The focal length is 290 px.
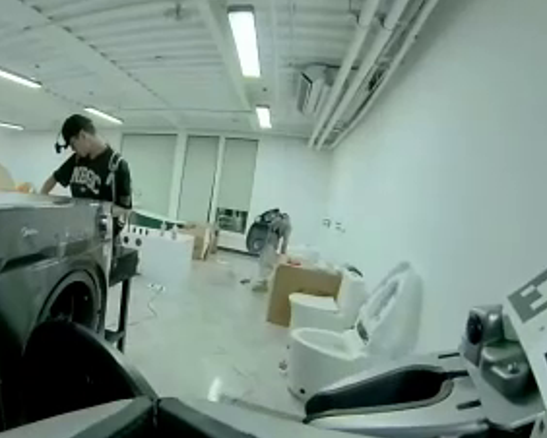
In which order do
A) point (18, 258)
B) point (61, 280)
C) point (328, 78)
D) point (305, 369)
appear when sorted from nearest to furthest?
point (18, 258) → point (61, 280) → point (305, 369) → point (328, 78)

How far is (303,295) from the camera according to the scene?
2.912 m

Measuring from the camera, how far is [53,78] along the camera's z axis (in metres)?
3.548

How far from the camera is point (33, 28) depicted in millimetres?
2017

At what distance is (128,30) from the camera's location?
103.78 inches

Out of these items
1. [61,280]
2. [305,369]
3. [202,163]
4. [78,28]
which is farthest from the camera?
[202,163]

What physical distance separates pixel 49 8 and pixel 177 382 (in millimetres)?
3477

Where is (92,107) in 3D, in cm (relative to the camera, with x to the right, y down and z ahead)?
(-319.4, -225.0, 466.2)

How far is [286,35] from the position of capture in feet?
9.478

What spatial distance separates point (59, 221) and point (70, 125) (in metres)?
1.292

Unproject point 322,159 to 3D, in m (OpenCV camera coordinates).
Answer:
(0.894, -1.045, 5.543)

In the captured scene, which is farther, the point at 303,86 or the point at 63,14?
the point at 303,86

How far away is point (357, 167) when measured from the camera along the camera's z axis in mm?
4066

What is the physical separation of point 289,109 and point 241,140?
1.021 m

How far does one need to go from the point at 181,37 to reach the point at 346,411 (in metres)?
3.597

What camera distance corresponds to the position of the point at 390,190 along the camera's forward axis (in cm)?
280.2

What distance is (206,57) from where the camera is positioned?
3395 mm

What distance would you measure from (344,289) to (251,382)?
126.6 cm

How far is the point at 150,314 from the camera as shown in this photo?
8.205 feet

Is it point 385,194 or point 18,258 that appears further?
point 385,194

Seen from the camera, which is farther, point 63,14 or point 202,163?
point 202,163

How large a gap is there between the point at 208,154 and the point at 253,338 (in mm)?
3684

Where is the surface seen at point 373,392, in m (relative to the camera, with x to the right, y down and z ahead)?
(0.079, 0.118, 0.198)
